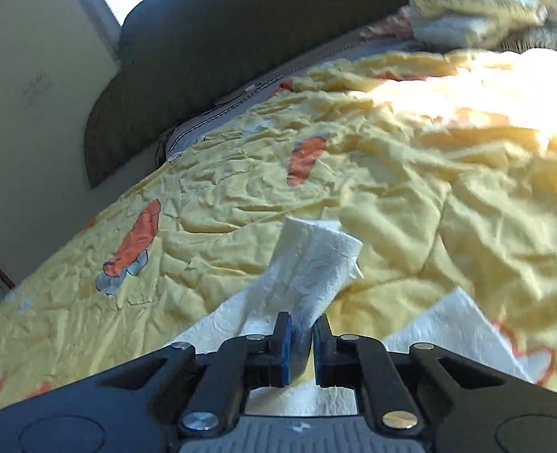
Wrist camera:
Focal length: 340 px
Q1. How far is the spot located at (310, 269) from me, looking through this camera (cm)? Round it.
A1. 15 cm.

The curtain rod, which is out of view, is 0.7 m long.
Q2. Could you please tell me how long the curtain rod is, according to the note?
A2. 0.7 m long

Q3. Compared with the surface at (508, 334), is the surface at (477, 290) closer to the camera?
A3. Nope.

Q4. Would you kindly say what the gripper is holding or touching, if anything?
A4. The gripper seems to be holding a bunched-up piece of white cloth.

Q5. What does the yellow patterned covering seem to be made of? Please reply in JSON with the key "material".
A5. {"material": "fabric"}

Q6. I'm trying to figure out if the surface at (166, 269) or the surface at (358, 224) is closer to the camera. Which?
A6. The surface at (358, 224).

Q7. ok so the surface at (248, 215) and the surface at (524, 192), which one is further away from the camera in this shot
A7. The surface at (248, 215).

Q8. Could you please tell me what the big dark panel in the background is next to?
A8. The big dark panel is next to the yellow patterned bed.

